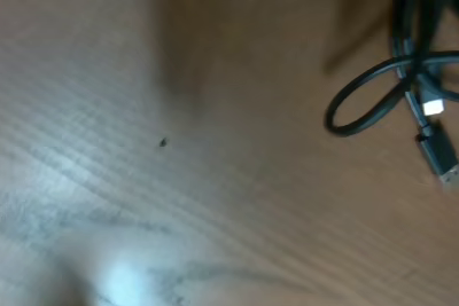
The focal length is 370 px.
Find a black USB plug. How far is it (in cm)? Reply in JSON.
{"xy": [434, 143], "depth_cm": 20.8}
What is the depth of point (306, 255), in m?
0.238
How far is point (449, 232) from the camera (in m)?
0.242
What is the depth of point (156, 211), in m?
0.215
